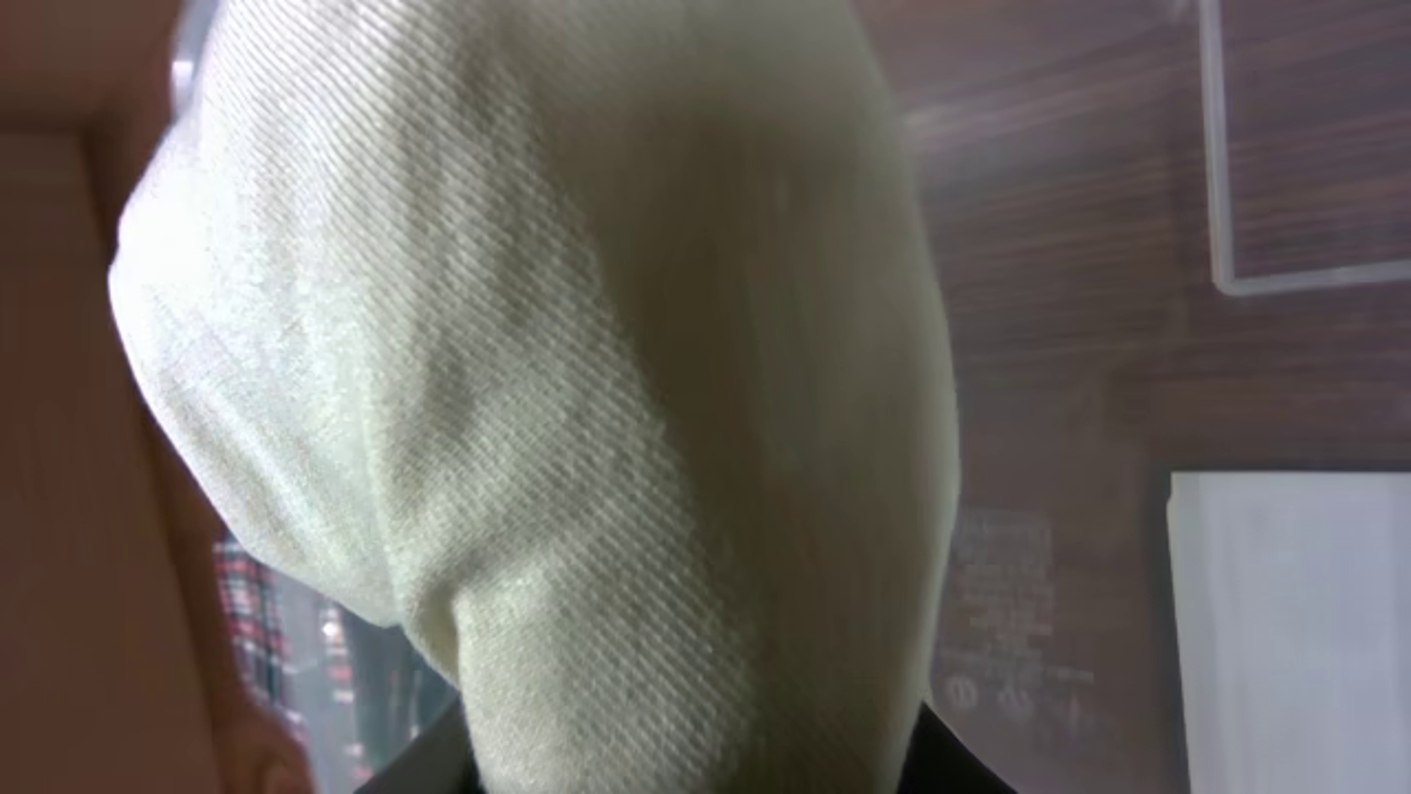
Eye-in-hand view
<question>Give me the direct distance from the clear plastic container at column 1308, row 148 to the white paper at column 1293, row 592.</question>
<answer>Roughly 0.097 metres.</answer>
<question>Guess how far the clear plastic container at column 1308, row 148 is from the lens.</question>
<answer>Roughly 0.147 metres.</answer>
